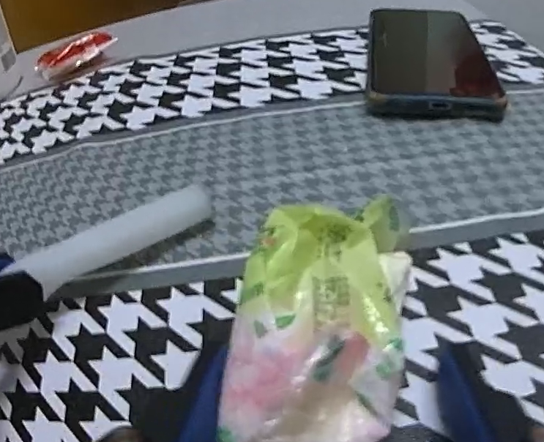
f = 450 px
<question>What's the distance to pixel <429, 23> from the camera position, in centimeters?</question>
<answer>29.8 cm</answer>
<question>What's the depth to pixel <455, 227>, in centimeters?</question>
<answer>16.2 cm</answer>
<question>the camera and pixel <405, 305> less than 28 cm apart? Write 1 for yes and 0 for no.</question>
<answer>1</answer>
